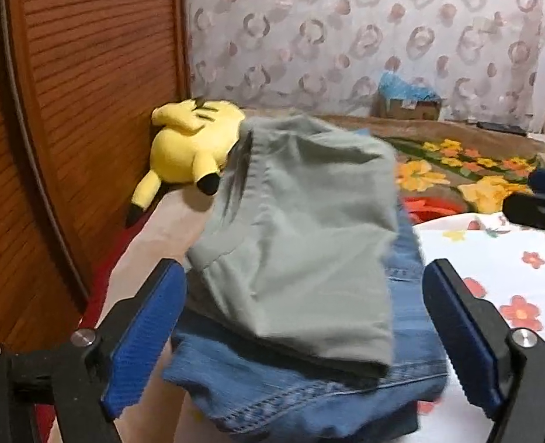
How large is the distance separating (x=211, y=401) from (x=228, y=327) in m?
0.038

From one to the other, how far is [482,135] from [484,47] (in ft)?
2.466

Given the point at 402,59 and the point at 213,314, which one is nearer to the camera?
the point at 213,314

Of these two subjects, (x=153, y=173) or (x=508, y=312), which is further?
(x=153, y=173)

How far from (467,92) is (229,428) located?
6.997 ft

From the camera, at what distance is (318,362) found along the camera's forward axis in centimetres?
16.1

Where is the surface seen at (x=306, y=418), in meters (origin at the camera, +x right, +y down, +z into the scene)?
(0.013, 0.084, 0.137)

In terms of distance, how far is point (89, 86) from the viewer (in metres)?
0.640

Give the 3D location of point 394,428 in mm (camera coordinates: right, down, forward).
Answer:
(67, 125, 180)

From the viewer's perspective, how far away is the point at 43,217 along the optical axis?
1.940ft

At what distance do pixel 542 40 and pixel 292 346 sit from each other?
2.280 meters

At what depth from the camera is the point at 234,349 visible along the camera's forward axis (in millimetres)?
166

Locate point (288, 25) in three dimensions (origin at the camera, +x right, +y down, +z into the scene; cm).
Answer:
(7.4, -105.5, 175.6)

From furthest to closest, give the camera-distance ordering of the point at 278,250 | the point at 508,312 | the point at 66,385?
the point at 508,312
the point at 278,250
the point at 66,385

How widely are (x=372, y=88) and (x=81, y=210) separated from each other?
1.708 m

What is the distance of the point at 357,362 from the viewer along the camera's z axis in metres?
0.155

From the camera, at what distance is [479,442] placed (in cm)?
20.1

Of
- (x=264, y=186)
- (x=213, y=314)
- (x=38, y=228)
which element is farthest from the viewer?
(x=38, y=228)

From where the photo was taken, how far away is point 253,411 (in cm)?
14.4

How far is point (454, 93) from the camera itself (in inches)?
70.38

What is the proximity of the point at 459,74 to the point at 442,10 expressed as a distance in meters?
0.385

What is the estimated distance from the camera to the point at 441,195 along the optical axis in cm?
97.7
